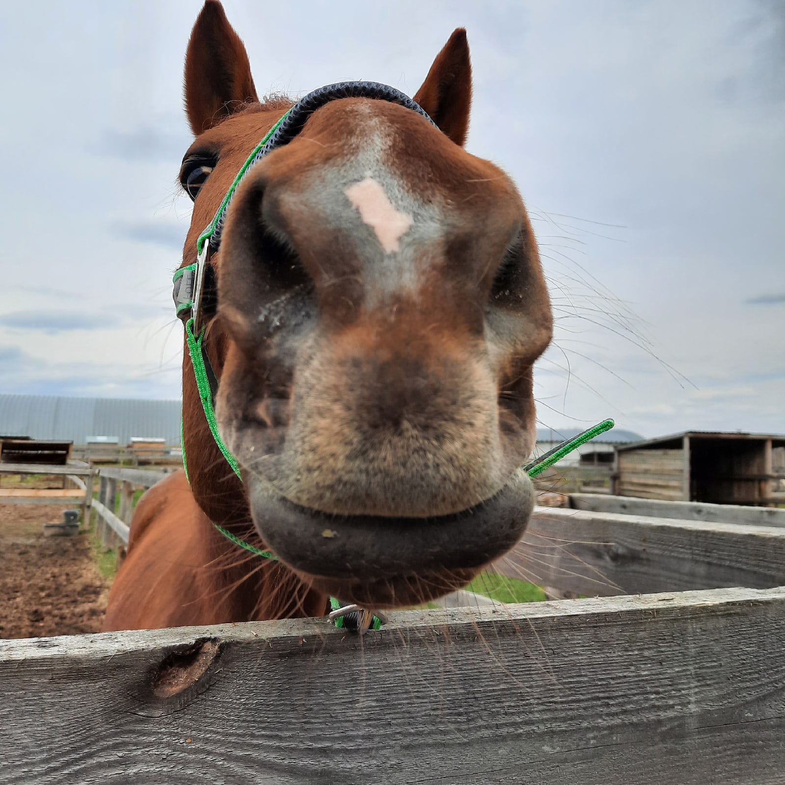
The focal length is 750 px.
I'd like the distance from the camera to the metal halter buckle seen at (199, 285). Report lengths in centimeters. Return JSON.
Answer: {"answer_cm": 53.4}
